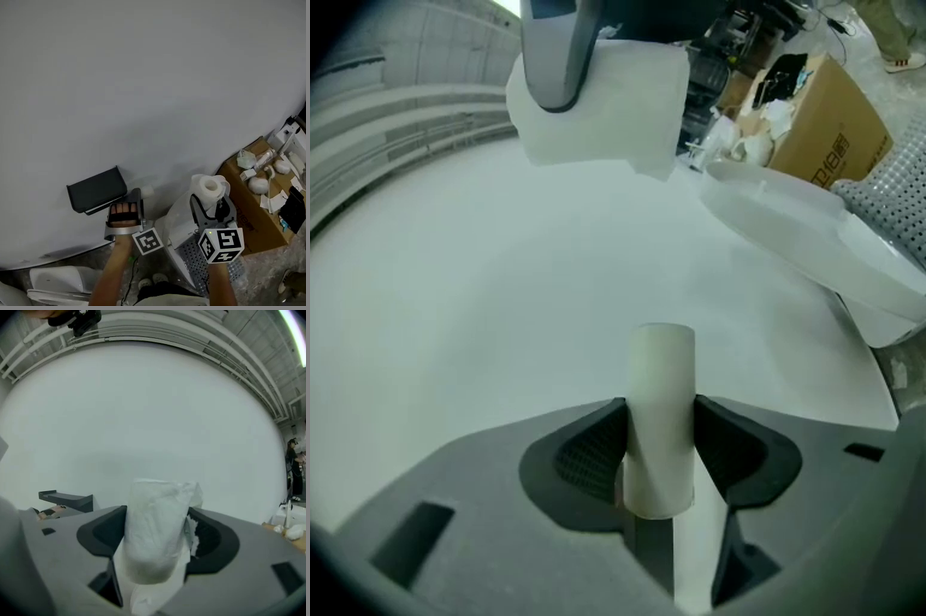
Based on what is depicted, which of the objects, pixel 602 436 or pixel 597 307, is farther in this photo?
pixel 597 307

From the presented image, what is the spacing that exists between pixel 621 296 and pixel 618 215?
0.232m

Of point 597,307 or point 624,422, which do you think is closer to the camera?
point 624,422

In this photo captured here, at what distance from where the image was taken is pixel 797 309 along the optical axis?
25.4 centimetres

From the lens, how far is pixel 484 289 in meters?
0.224

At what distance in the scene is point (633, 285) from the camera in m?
0.262

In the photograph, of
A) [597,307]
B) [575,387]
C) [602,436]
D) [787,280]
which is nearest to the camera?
[602,436]

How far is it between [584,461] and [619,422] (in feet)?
0.108

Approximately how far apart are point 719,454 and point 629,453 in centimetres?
5.6

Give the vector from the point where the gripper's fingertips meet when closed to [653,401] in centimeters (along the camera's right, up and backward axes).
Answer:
(-0.9, -0.1, 1.0)

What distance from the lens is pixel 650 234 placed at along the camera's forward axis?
345 millimetres

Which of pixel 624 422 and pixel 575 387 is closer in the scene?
pixel 624 422

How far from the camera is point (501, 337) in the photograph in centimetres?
19.0

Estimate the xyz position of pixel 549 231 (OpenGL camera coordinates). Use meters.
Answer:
(-0.130, 0.141, -0.325)

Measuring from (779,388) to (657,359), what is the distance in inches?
8.95

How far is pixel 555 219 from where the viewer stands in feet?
1.162

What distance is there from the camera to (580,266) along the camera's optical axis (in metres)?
0.276

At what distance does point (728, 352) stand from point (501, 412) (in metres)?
0.262

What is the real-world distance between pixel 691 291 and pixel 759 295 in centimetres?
14.5

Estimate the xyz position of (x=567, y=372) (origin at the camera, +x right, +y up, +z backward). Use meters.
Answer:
(-0.051, -0.064, -0.179)

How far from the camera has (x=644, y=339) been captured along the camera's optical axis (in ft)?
0.345

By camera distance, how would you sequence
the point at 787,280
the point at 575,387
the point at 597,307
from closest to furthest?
1. the point at 575,387
2. the point at 597,307
3. the point at 787,280

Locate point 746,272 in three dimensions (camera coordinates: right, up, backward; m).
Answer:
(0.252, 0.072, -0.301)

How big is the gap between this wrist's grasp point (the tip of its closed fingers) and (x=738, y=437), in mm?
55

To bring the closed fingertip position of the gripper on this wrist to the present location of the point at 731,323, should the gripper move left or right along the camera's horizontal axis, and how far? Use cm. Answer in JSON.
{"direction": "right", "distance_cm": 13.7}

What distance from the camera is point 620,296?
0.248m

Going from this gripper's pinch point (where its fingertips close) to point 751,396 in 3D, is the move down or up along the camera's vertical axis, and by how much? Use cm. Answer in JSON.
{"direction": "down", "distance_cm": 5.9}
